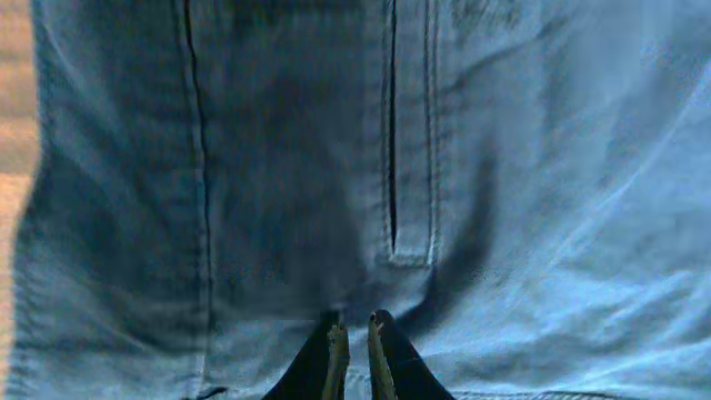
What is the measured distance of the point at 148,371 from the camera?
111mm

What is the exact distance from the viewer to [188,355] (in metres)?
0.111

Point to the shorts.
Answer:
(533,167)

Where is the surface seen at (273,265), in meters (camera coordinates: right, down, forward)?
(-0.025, 0.019, 0.106)

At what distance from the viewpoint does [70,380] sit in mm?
107

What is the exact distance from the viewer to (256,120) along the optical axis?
0.098m

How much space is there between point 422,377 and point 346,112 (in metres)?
0.068

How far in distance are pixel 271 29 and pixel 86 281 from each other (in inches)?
3.49

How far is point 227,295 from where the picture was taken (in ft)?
0.355

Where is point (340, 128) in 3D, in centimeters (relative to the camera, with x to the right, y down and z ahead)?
(-0.5, -2.0, 10.0)

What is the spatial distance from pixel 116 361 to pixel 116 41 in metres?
0.092

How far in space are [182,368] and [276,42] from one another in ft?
0.332

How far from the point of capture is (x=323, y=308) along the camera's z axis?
0.111 metres

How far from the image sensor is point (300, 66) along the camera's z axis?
96 millimetres

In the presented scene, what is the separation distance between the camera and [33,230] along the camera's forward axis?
9.8 cm
